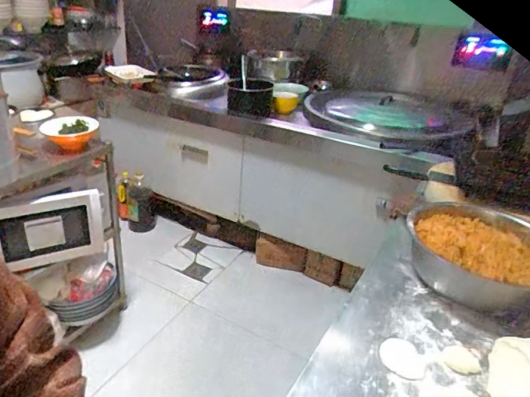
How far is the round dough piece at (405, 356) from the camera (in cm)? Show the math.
Opposite edges: (379, 345), (425, 371)
True size ≈ 8.5 cm
Size in pixels = √((425 − 379)² + (371 − 345)²) = 53 px
Focal length ≈ 400 px
Distance from the camera = focal length × true size / size in pixels = 400 × 8.5 / 53 = 64.2 cm
